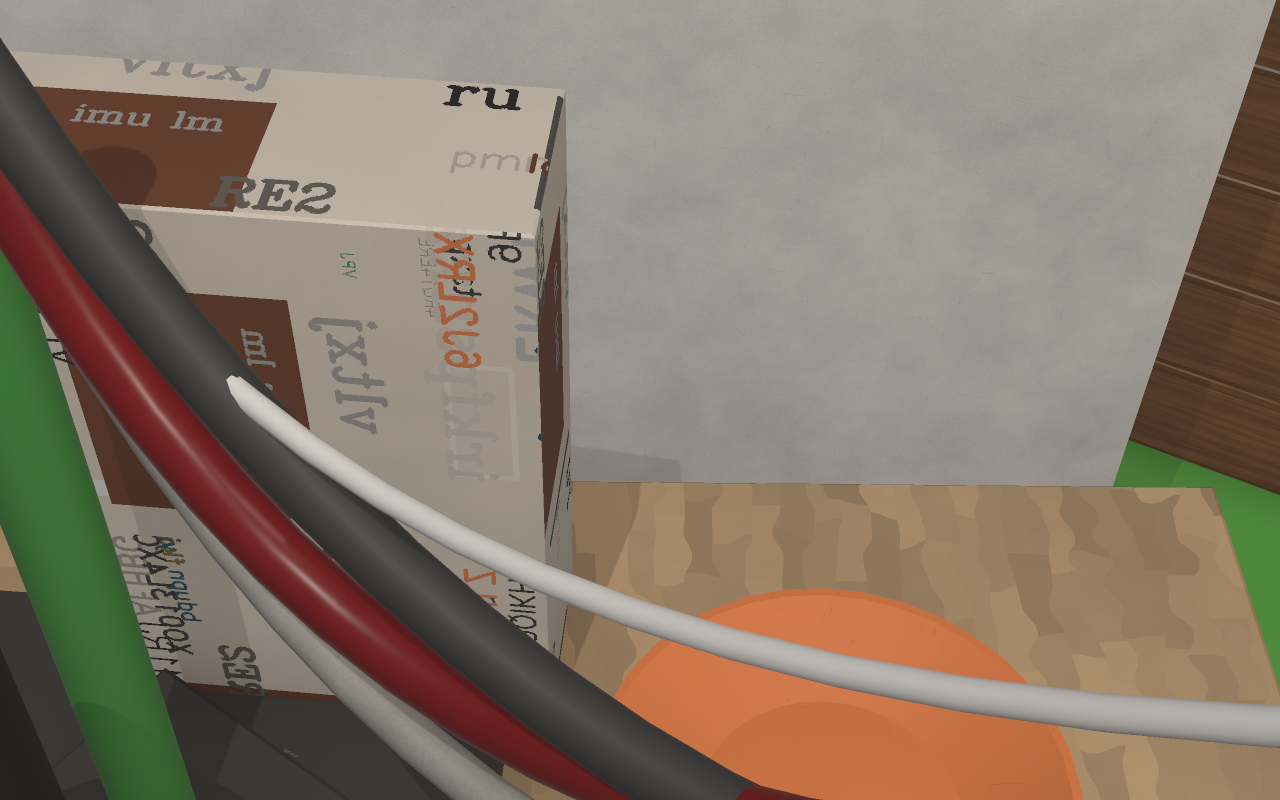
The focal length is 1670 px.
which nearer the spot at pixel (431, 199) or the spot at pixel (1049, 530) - the spot at pixel (431, 199)
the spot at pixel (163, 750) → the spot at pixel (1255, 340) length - 124.9 cm
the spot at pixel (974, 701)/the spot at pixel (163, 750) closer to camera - the spot at pixel (974, 701)
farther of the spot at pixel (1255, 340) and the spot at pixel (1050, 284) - the spot at pixel (1255, 340)
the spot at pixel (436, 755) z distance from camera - 34.9 cm
